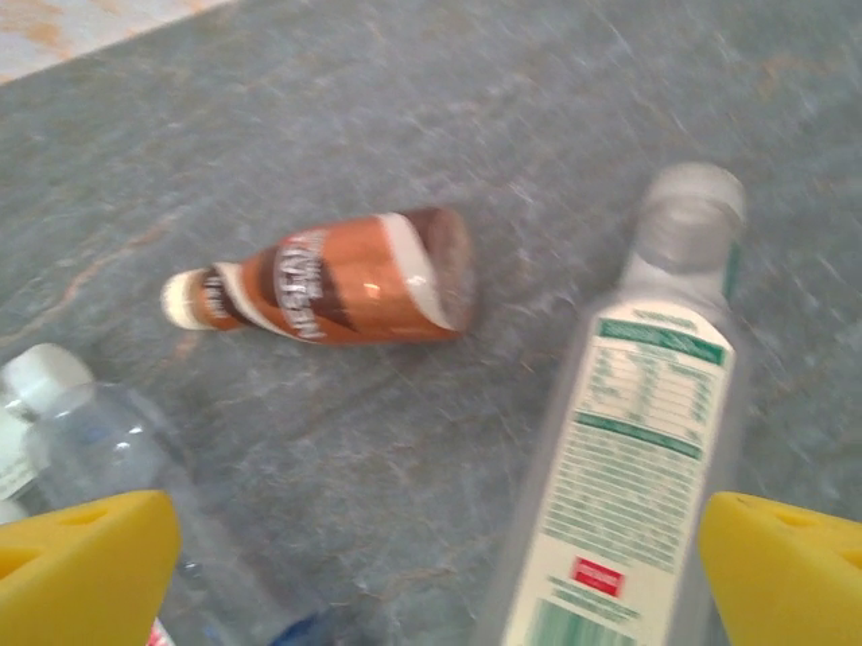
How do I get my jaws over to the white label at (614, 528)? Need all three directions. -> Right by 4.9 cm; down by 4.3 cm; forward by 3.6 cm.
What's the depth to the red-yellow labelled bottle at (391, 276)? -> 20.9 cm.
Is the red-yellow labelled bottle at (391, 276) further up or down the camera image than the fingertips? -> Up.
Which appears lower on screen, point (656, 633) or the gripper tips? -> Point (656, 633).
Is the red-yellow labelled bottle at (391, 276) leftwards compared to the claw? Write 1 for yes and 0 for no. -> 1
